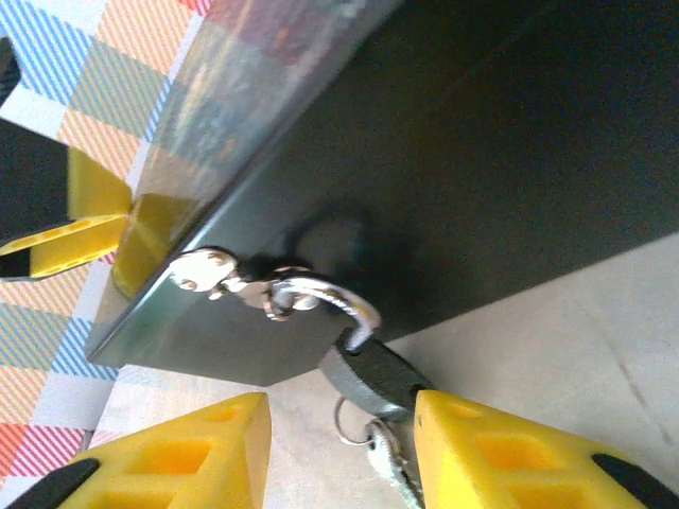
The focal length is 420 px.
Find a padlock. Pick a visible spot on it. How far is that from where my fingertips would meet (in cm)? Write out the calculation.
Where the fingertips would meet: at (341, 413), depth ≈ 9.3 cm
Padlock: at (371, 373), depth ≈ 11.5 cm
Forward = object depth - fingertip depth = 11.5 - 9.3 = 2.2 cm
Right of the fingertips ≈ 0.9 cm
Down from the fingertips ≈ -0.3 cm
Distance = √(forward² + right² + down²) = √(2.2² + 0.9² + (-0.3)²) = 2.4 cm
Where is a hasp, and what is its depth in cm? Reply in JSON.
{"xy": [208, 270], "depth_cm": 9.8}
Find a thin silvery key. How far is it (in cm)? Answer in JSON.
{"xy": [384, 451], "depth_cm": 13.0}
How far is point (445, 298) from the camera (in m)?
0.121
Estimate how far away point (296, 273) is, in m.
0.099
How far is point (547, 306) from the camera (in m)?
0.109
